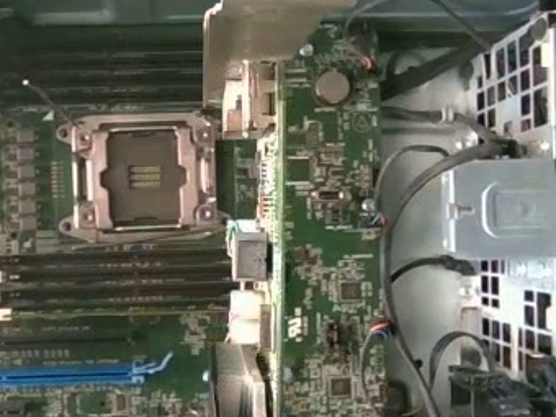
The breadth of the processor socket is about 8.3 cm.
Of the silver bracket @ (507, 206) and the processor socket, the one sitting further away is the processor socket.
